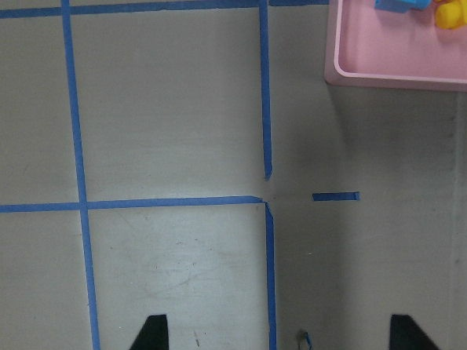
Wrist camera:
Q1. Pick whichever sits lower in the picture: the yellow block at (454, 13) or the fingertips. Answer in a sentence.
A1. In the picture, the fingertips appear lower than the yellow block at (454, 13).

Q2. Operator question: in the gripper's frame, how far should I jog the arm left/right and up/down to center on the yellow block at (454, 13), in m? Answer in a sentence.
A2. Move 0.211 m to the right and 0.226 m up.

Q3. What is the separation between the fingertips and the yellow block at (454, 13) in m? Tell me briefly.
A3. About 0.415 m.

